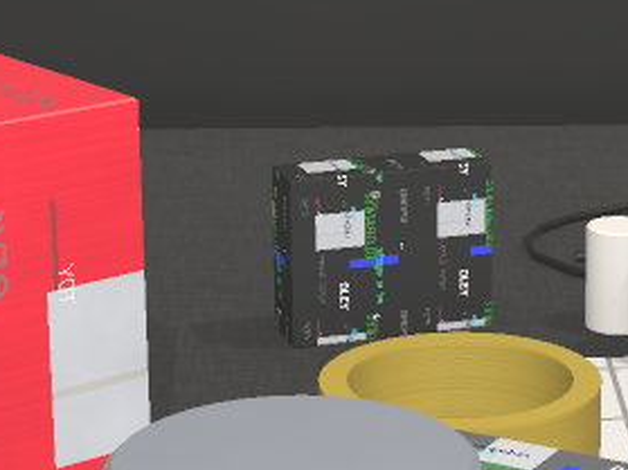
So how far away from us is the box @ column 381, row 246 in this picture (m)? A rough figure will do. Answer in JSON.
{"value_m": 1.01}
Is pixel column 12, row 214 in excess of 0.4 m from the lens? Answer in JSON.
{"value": true}
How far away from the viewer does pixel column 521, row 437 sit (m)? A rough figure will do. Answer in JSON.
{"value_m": 0.79}
